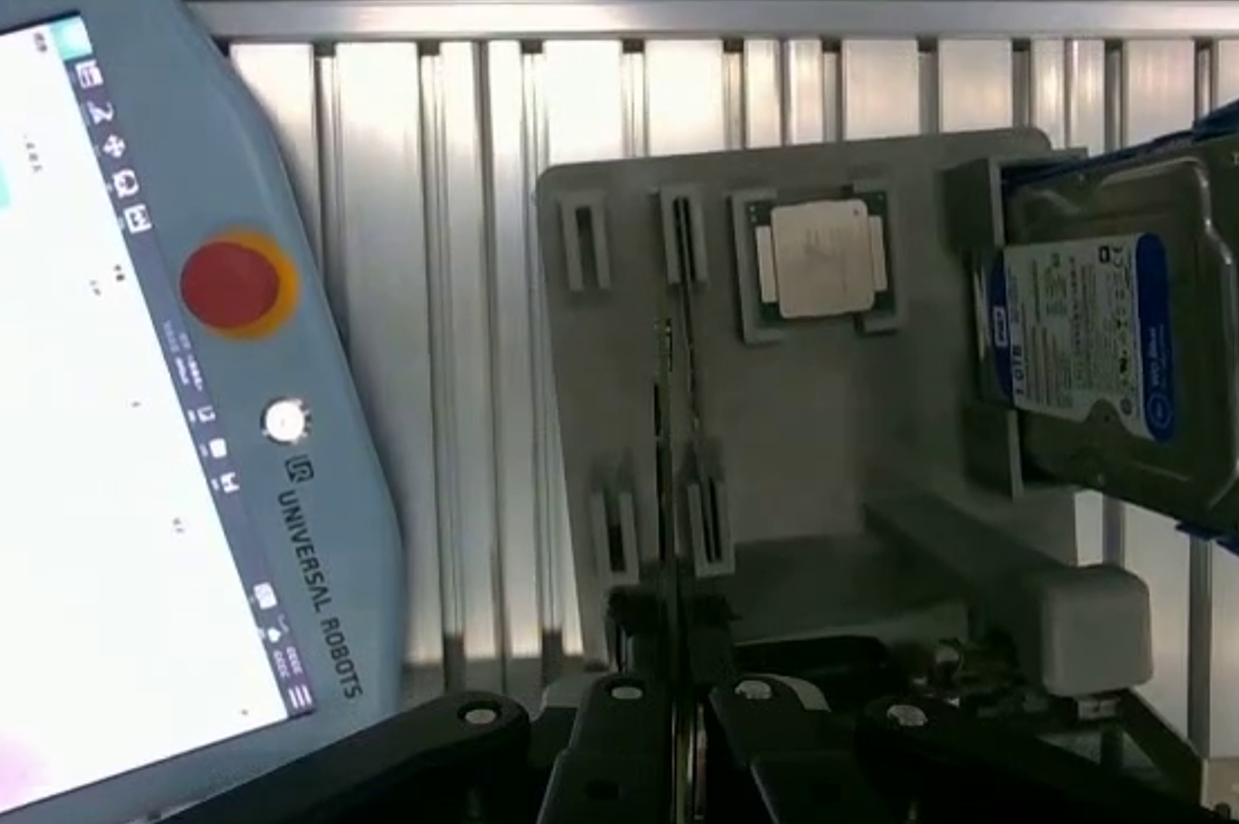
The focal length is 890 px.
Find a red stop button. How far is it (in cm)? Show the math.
Pixel: (229, 285)
Opposite edges: (198, 249), (268, 318)
Apparent size = √((268 − 198)² + (318 − 249)²) = 98 px
Physical size ≈ 3.1 cm
Depth = focal length × physical size ÷ apparent size = 890 × 3.1 ÷ 98 = 28.2 cm
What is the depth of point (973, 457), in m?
0.346
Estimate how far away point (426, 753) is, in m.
0.088
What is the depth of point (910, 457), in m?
0.355
